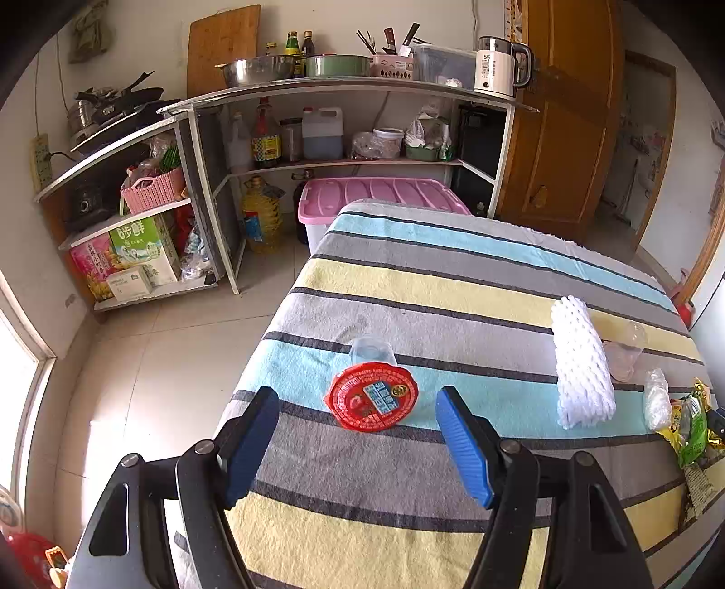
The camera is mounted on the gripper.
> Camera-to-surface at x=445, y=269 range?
259 mm.
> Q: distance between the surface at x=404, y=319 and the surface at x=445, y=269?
84 mm.
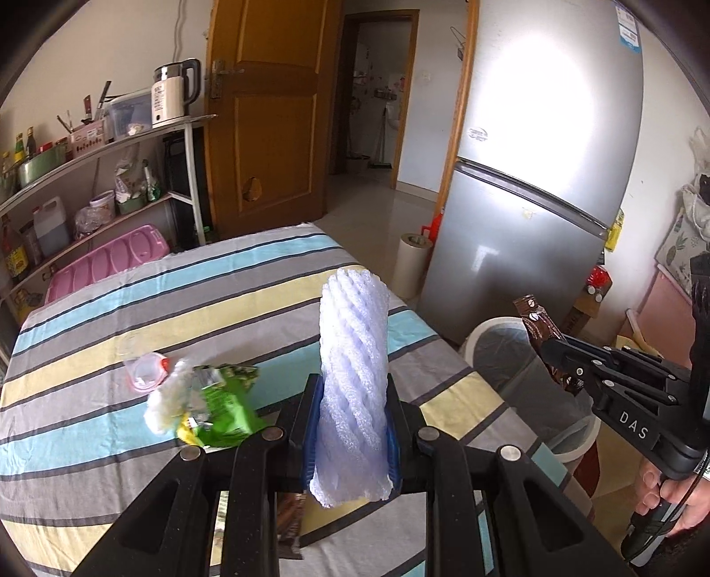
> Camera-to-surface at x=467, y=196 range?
658 mm.
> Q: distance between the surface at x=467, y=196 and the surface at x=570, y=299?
424 mm.
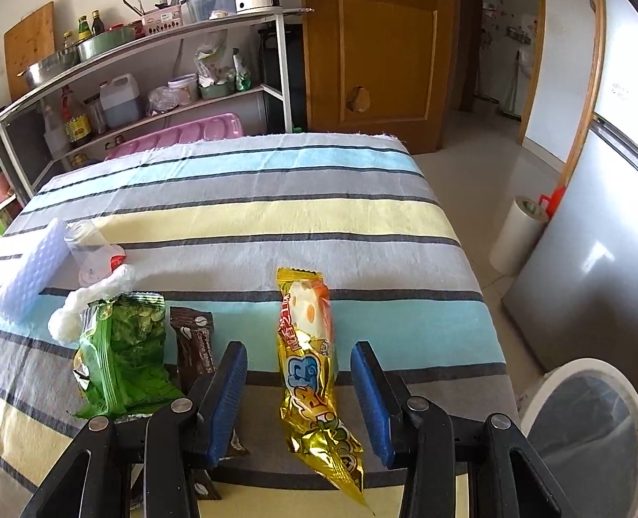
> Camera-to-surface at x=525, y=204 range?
750 mm.
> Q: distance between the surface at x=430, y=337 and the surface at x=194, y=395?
125 mm.
